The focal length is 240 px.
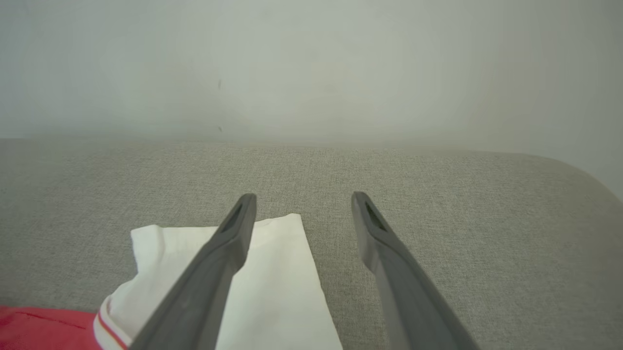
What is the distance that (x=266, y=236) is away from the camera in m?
0.19

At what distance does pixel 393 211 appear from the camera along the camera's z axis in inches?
8.42

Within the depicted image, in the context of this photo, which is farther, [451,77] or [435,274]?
[451,77]

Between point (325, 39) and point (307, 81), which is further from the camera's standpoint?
point (307, 81)

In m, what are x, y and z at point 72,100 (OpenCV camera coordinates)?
(-0.447, -0.172, 0.424)

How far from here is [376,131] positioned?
418mm

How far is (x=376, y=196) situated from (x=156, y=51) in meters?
0.39

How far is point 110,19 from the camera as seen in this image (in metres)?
0.32

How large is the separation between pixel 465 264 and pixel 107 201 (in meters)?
0.33

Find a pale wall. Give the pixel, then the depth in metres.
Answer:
[311,62], 0.347 metres

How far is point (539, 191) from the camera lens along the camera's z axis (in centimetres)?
23.6

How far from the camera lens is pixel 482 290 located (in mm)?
165

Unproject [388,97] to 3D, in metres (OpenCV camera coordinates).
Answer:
(0.120, -0.149, 0.373)

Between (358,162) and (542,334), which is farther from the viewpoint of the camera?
(358,162)

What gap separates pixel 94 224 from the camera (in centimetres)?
21.1

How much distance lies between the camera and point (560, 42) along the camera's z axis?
29.2 cm

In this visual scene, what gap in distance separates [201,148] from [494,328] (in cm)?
32.5

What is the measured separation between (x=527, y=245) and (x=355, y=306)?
154 millimetres
